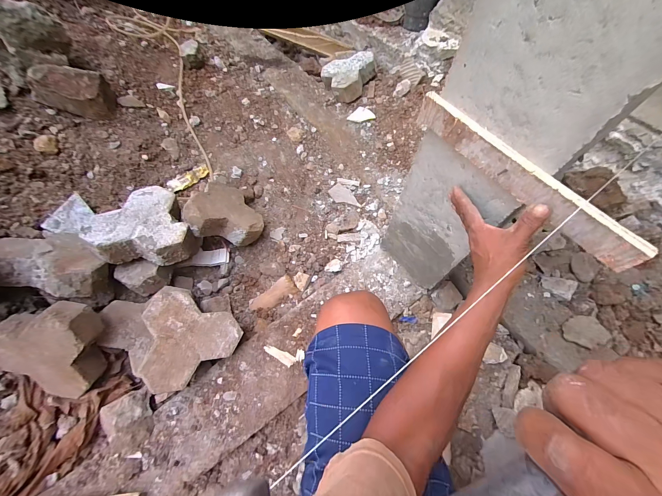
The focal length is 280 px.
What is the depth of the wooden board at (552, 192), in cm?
35.3
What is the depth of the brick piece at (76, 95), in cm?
84.2
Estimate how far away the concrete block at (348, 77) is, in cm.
103.9
